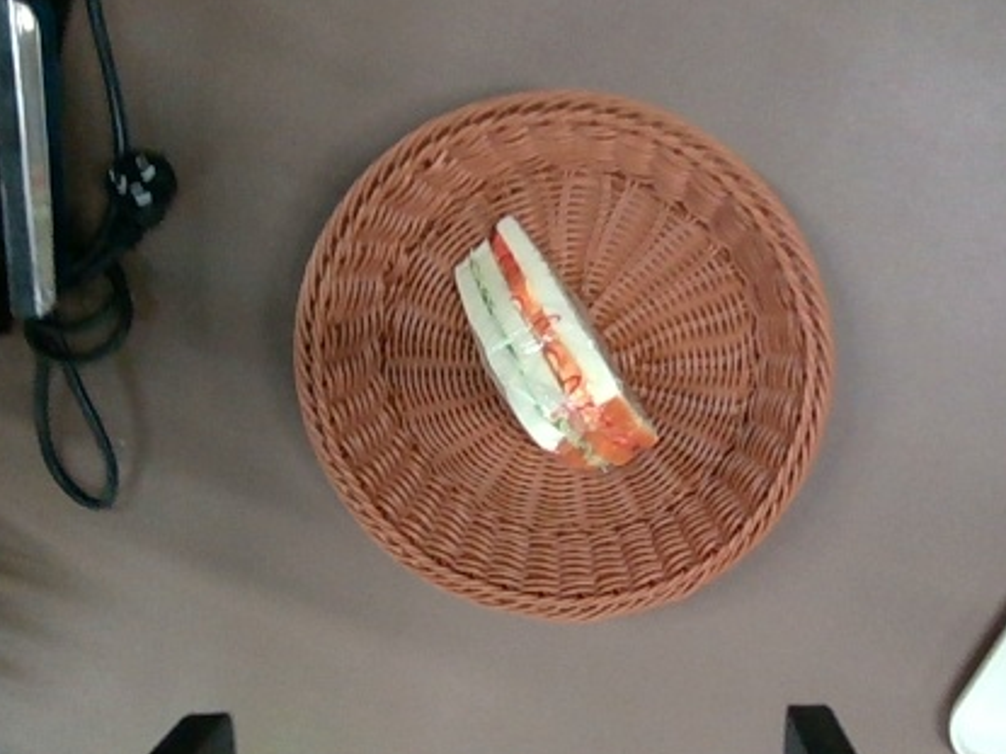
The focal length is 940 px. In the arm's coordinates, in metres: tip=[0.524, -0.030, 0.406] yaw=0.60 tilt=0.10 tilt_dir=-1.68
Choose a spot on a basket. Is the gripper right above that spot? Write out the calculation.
Basket: pixel (687, 522)
Where the gripper would land: (650, 337)
Offset right in the picture ≈ 0.023 m
Offset up in the picture ≈ -0.110 m
Picture right, in the arm's axes = (cos(yaw), sin(yaw)) = (cos(0.60), sin(0.60)) = (0.825, 0.565)
Picture up, in the arm's axes = (-sin(yaw), cos(yaw)) = (-0.565, 0.825)
Move = offset right × picture right + offset up × picture up = 0.023 × (0.825, 0.565) + (-0.110) × (-0.565, 0.825) = (0.081, -0.078) m
Goal = tip + move = (0.524, -0.030) + (0.081, -0.078) = (0.605, -0.108) m
Length of the move = √(0.081² + (-0.078)²) = 0.112 m
Lined up (within 0.02 m)? 0.112 ≥ 0.02, so no
